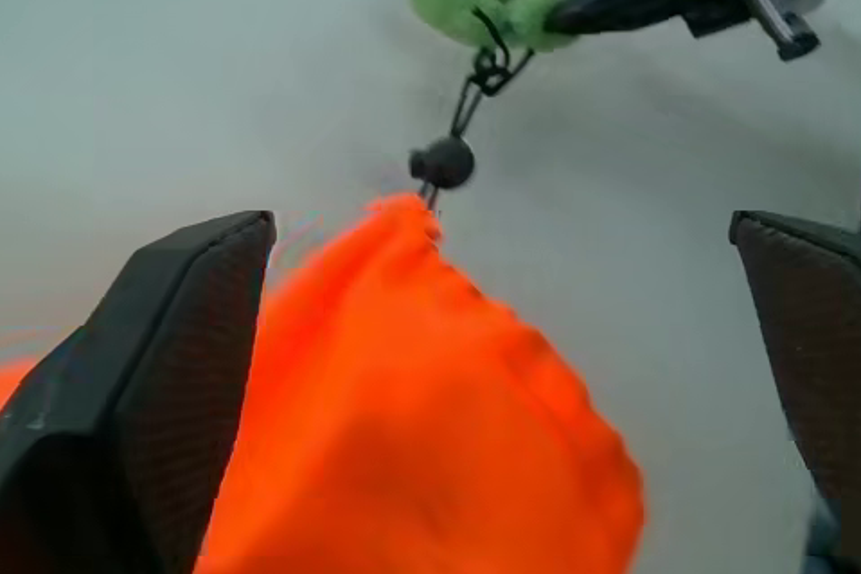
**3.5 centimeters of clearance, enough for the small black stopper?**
Yes.

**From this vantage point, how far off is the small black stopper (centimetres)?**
24.6

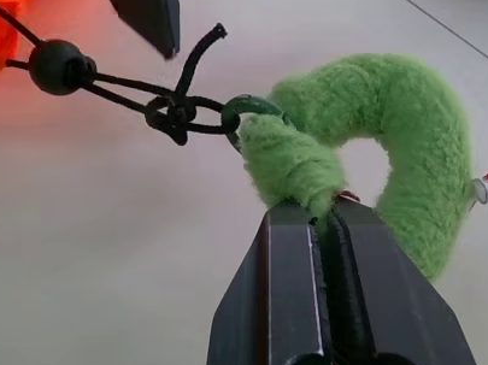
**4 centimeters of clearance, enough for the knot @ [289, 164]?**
Yes.

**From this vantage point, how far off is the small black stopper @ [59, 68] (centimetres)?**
15.8

